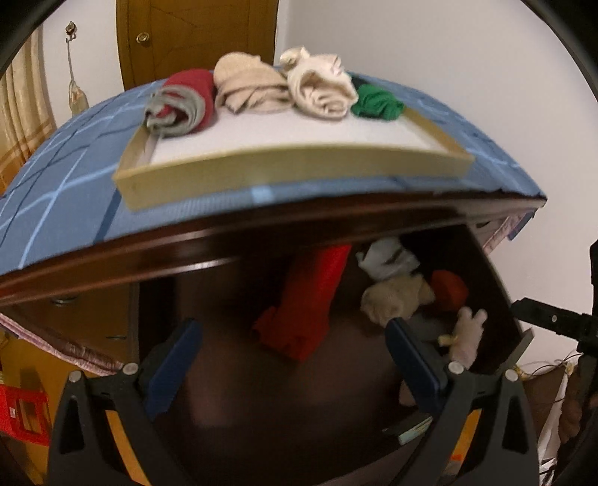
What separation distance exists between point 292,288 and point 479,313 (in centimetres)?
21.3

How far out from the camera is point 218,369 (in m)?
0.202

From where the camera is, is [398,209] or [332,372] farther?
[332,372]

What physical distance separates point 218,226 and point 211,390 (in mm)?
168

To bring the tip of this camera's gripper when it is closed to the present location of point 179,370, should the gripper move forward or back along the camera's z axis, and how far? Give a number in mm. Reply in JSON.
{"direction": "back", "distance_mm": 50}

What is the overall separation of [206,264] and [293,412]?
0.162 metres

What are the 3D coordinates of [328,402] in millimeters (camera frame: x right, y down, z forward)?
(36, 147, 194)

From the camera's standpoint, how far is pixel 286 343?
0.687 ft

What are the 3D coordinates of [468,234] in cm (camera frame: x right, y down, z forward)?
(24.5, -2.9, 25.1)

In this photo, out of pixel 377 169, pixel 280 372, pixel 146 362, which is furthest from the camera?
pixel 280 372

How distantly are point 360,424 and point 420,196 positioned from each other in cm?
22.1

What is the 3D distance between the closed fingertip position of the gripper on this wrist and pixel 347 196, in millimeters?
81

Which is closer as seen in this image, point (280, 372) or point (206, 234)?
point (206, 234)

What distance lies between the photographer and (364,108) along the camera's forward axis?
221 mm

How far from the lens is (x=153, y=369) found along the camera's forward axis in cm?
6.4

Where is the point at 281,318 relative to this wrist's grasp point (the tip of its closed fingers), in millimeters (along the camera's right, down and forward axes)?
(-11, 26, 85)

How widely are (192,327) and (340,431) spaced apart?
0.185 m

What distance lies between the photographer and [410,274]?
0.261m

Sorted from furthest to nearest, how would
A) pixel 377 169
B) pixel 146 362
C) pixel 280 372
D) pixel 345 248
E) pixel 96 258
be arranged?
pixel 345 248 > pixel 280 372 > pixel 377 169 > pixel 96 258 > pixel 146 362

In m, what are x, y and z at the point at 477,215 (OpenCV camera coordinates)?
(0.218, -0.047, 0.205)

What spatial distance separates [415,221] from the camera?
6.92 inches

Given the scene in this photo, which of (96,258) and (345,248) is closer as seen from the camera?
(96,258)

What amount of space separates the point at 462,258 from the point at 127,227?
0.377m

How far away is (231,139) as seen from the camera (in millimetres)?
172

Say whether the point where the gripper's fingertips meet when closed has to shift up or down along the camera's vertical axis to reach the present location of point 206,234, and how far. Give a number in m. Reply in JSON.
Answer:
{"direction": "up", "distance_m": 0.046}

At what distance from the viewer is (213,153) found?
10.8 centimetres

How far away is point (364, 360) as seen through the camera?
221 mm
